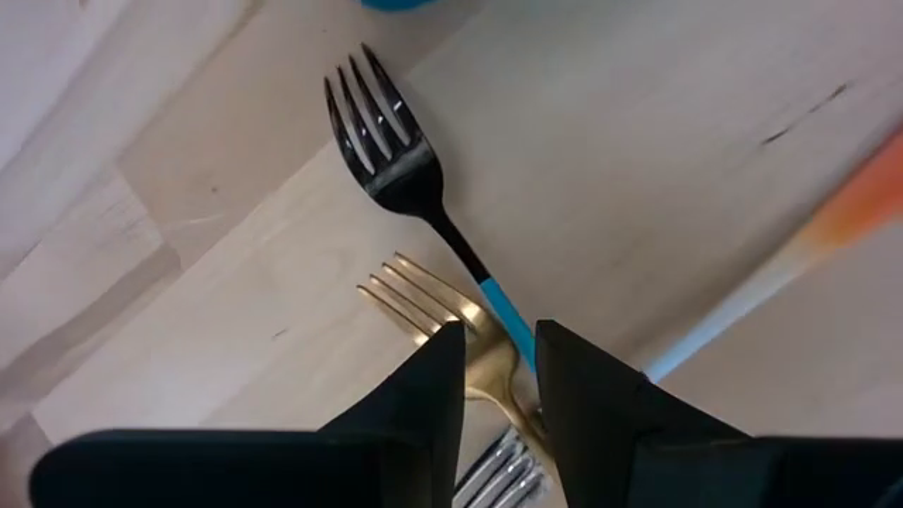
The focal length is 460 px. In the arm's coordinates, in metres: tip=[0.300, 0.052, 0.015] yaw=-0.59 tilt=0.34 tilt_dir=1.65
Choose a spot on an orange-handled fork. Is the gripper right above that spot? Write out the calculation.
Orange-handled fork: pixel (833, 225)
Spot straight below the gripper: (508, 318)
Gap right in the image ≈ 0.080 m
Gap up in the image ≈ 0.026 m
Image right, in the arm's axes = (cos(yaw), sin(yaw)) = (cos(-0.59), sin(-0.59)) = (0.831, -0.556)
Image up, in the arm's axes = (-sin(yaw), cos(yaw)) = (0.556, 0.831)
Move = gap right × image right + gap up × image up = 0.080 × (0.831, -0.556) + 0.026 × (0.556, 0.831) = (0.081, -0.023) m
Target = tip + move = (0.300, 0.052) + (0.081, -0.023) = (0.381, 0.029) m
Distance to move = √(0.081² + (-0.023)²) = 0.084 m
Lined up (within 0.02 m)? 0.084 ≥ 0.02, so no
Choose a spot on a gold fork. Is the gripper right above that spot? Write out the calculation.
Gold fork: pixel (422, 295)
Spot straight below the gripper: (508, 318)
Gap right in the image ≈ -0.026 m
Gap up in the image ≈ 0.005 m
Image right, in the arm's axes = (cos(yaw), sin(yaw)) = (cos(-0.59), sin(-0.59)) = (0.831, -0.556)
Image up, in the arm's axes = (-sin(yaw), cos(yaw)) = (0.556, 0.831)
Move = gap right × image right + gap up × image up = -0.026 × (0.831, -0.556) + 0.005 × (0.556, 0.831) = (-0.019, 0.019) m
Target = tip + move = (0.300, 0.052) + (-0.019, 0.019) = (0.281, 0.071) m
Distance to move = √((-0.019)² + 0.019²) = 0.027 m
Lined up (within 0.02 m)? 0.027 ≥ 0.02, so no
